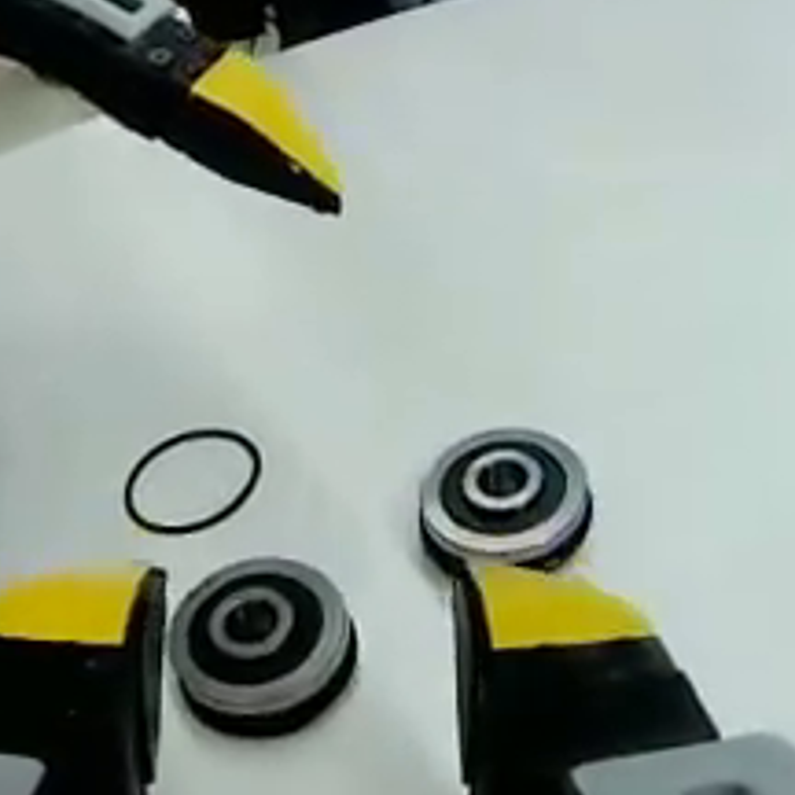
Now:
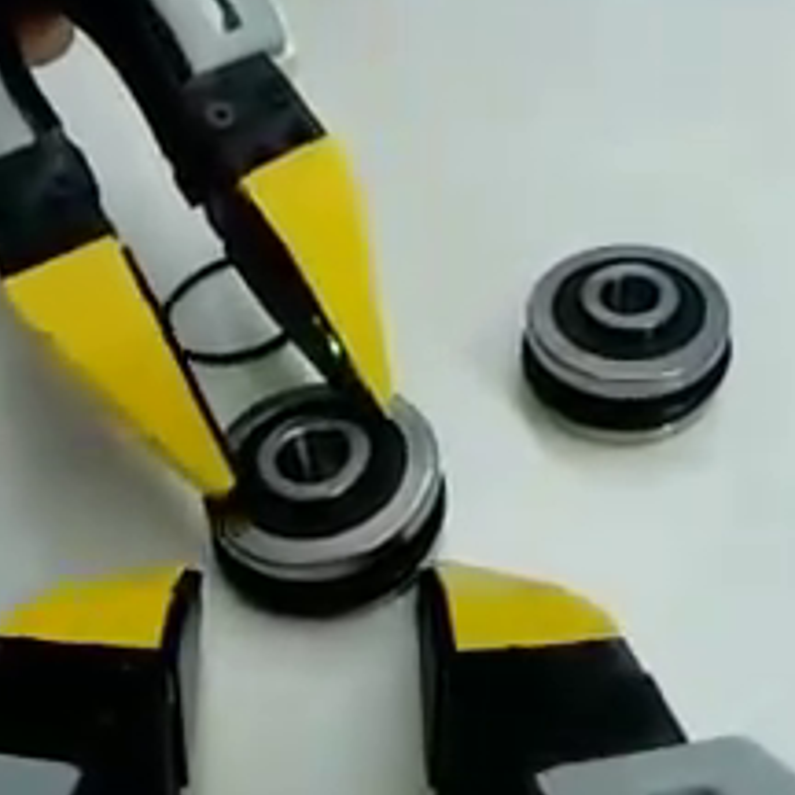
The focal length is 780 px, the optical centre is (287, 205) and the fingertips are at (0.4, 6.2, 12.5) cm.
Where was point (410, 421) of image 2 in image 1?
[330, 589]
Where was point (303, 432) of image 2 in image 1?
[242, 602]
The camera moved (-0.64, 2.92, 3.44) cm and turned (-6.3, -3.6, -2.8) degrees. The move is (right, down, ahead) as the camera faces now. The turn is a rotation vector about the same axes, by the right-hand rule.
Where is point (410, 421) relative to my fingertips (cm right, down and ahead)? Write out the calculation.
Match in image 1: (330, 589)
Lens distortion: too large to triangulate
Estimated depth ≈ 13.1 cm
Right of the camera ≈ 2.1 cm
Down from the camera ≈ 3.8 cm
Offset = (right, down, depth) - fingertips = (2.1, 3.8, 13.1) - (0.4, 6.2, 12.5) = (1.7, -2.4, 0.6) cm
If I closed now, would that point be between the fingertips? no
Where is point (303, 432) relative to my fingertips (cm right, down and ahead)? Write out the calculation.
Match in image 1: (242, 602)
Lens distortion: too large to triangulate
Estimated depth ≈ 13.1 cm
Right of the camera = (x - centre x) · depth / focal length = (303 - 287) · 13.1 / 780 = 0.3 cm
Down from the camera = (y - centre y) · depth / focal length = (432 - 205) · 13.1 / 780 = 3.8 cm
Offset = (right, down, depth) - fingertips = (0.3, 3.8, 13.1) - (0.4, 6.2, 12.5) = (-0.1, -2.4, 0.6) cm
If I closed now, would that point be between the fingertips? no
